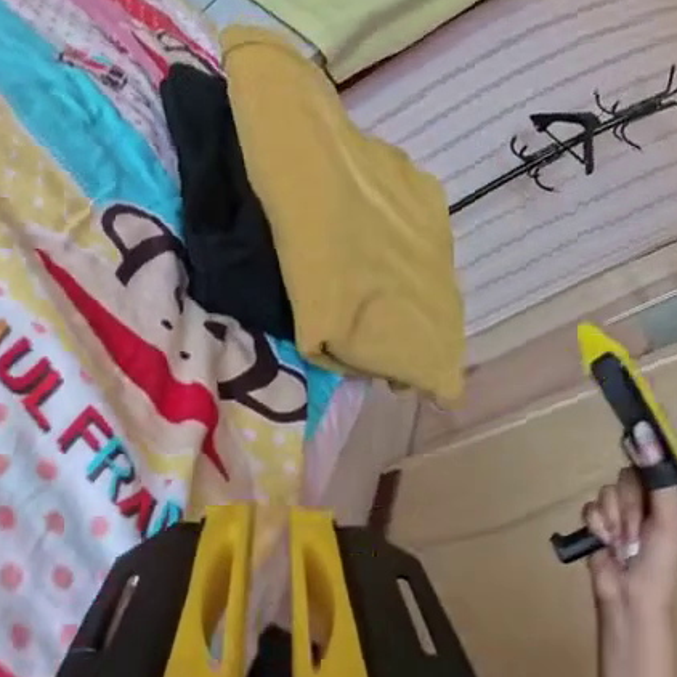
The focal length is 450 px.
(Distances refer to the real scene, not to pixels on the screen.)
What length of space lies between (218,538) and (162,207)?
0.271 meters

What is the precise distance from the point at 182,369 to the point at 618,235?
238.3cm

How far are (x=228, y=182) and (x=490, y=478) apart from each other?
50.04 inches

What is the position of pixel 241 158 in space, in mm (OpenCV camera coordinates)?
(-65, -136, 329)

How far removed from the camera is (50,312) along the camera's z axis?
17.6cm

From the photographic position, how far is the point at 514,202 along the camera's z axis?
2086 millimetres

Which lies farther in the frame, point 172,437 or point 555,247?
point 555,247

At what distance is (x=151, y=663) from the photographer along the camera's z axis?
0.192 feet

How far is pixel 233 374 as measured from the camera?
0.248 m

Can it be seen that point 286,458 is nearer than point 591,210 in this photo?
Yes

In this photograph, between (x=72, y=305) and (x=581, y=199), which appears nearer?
(x=72, y=305)

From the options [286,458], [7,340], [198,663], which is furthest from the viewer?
[286,458]

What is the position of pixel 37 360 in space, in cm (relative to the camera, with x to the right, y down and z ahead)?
(-11.7, 0.0, 15.7)

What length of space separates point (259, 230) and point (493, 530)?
110.9 centimetres

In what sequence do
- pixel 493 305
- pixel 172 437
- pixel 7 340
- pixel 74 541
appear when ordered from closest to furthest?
pixel 74 541 → pixel 7 340 → pixel 172 437 → pixel 493 305

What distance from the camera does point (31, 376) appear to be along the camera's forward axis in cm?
15.1

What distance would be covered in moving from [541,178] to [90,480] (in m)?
2.177

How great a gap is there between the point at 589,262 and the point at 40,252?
2.428 meters

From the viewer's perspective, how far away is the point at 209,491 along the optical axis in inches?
7.14

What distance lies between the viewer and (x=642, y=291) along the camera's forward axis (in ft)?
6.593

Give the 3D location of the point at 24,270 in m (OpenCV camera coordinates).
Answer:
(-0.137, -0.042, 0.181)

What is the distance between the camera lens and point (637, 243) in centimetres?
204.2

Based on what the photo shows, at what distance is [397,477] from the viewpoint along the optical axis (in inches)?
66.59
